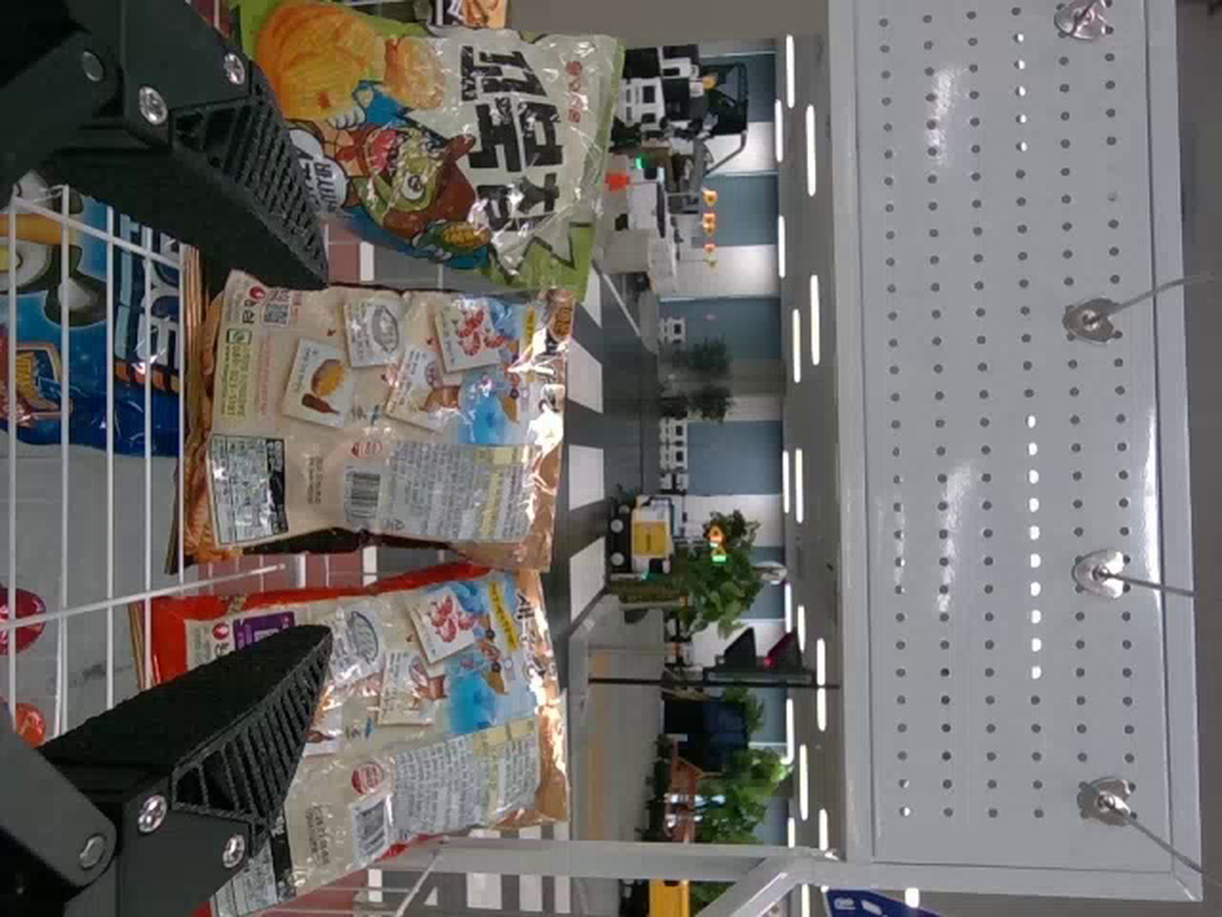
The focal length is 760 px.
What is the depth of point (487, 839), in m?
0.469
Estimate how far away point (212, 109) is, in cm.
12.2
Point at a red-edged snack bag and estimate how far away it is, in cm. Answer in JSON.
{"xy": [440, 726], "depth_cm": 40.7}
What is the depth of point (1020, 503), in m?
0.429
